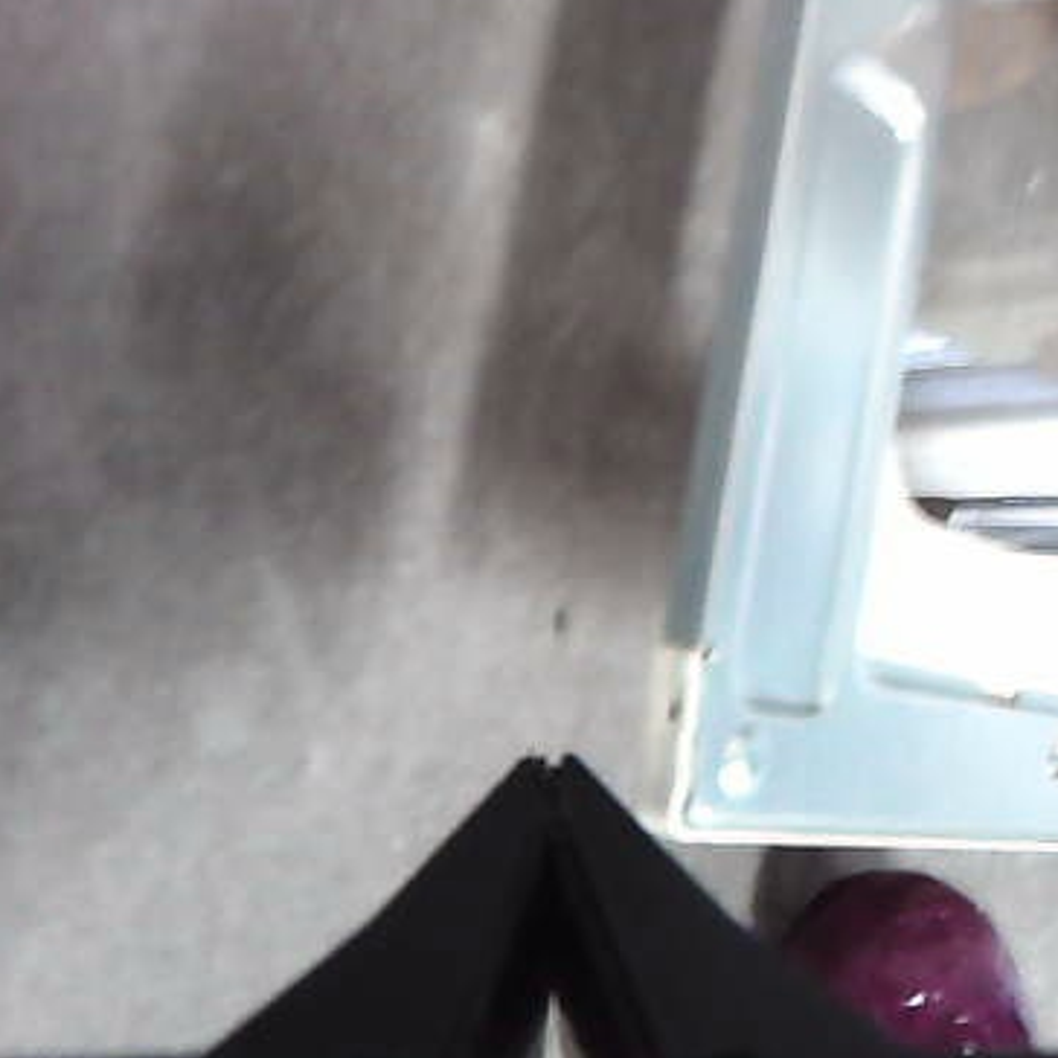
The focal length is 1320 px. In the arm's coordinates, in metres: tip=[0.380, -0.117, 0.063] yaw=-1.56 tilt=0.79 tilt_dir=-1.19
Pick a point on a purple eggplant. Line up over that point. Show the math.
Purple eggplant: pixel (911, 954)
Spot straight below the gripper: (276, 755)
Error right in the image ≈ 0.100 m
Error up in the image ≈ -0.047 m
Image right, in the arm's axes = (cos(yaw), sin(yaw)) = (cos(-1.56), sin(-1.56)) = (0.011, -1.000)
Image up, in the arm's axes = (-sin(yaw), cos(yaw)) = (1.000, 0.011)
Move = error right · image right + error up · image up = 0.100 · (0.011, -1.000) + (-0.047) · (1.000, 0.011) = (-0.046, -0.101) m
Target = tip + move = (0.380, -0.117) + (-0.046, -0.101) = (0.334, -0.218) m
Length of the move = √((-0.046)² + (-0.101)²) = 0.111 m
Lined up before the move (within 0.02 m)? 0.111 ≥ 0.02, so no
